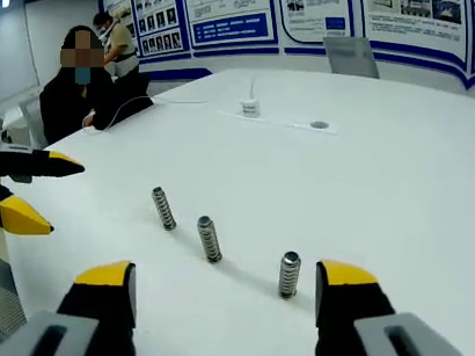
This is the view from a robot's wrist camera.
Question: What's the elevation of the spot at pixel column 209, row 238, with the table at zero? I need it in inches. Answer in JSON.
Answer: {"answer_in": 1.4}

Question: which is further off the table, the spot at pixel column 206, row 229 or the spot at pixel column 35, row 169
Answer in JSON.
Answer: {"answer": "spot at pixel column 35, row 169"}

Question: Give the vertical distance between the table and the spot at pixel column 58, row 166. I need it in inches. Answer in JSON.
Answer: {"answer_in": 4.4}

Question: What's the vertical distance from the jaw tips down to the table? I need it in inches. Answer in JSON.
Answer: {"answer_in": 3.8}

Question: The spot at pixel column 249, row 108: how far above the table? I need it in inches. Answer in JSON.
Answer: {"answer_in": 1.1}

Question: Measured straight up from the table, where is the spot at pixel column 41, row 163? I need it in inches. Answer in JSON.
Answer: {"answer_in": 4.8}

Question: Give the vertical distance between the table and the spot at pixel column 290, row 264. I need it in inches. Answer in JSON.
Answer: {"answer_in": 2.1}

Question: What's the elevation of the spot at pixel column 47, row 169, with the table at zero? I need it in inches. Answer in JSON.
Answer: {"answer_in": 4.5}

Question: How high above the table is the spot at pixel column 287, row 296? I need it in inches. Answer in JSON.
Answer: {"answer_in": 0.0}

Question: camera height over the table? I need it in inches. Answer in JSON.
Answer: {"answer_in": 8.2}

